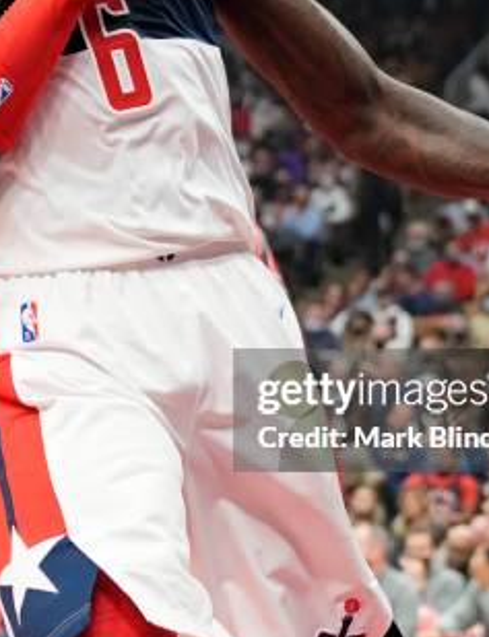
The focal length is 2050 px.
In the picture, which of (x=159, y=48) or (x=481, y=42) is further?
(x=481, y=42)

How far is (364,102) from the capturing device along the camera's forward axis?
3199 millimetres

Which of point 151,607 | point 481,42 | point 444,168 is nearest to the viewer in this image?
point 151,607

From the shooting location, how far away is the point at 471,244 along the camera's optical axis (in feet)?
53.5

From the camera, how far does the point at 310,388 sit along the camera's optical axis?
2965 mm

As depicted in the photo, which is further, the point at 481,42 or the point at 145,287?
the point at 481,42

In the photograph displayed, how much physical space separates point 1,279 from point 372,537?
22.5 ft

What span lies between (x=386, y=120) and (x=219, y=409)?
663 millimetres

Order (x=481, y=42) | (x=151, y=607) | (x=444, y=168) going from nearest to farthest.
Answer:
(x=151, y=607), (x=444, y=168), (x=481, y=42)

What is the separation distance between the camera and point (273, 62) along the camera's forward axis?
3218mm

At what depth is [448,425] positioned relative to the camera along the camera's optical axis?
322 centimetres

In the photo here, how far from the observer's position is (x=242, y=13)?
10.4 feet

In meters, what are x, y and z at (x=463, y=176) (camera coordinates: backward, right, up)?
(-3.08, 0.33, 0.21)

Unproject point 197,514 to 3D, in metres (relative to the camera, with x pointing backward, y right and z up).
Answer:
(-2.80, -0.06, -0.27)

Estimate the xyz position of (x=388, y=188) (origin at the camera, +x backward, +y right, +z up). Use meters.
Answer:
(-18.20, 1.29, 1.16)

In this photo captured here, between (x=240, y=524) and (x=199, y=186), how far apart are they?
18.4 inches

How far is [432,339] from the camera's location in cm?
1434

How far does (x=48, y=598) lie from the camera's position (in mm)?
2503

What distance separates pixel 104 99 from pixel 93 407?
43 centimetres

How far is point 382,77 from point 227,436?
0.74 metres

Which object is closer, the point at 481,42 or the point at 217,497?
the point at 217,497

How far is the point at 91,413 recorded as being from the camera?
8.59 feet

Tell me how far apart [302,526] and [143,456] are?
0.37 m
